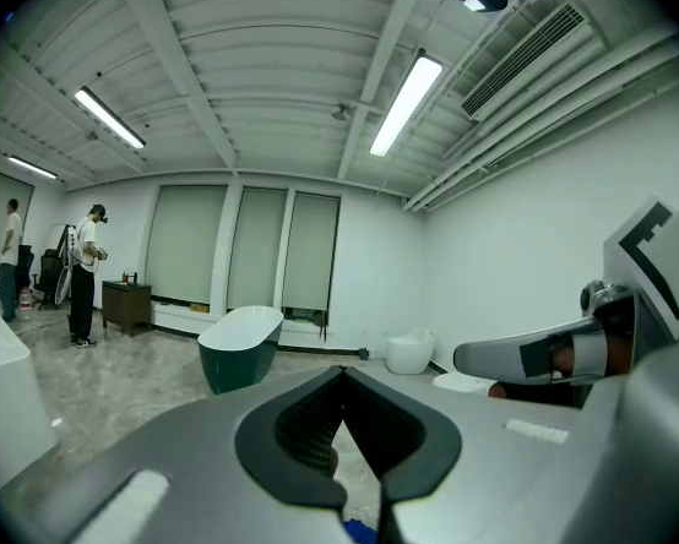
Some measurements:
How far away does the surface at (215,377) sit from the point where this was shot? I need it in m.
1.209m
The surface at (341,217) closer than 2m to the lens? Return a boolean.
false
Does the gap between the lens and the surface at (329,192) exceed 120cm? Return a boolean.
true
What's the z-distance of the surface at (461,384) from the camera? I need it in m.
1.074m
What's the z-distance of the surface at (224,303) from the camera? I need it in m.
2.590m
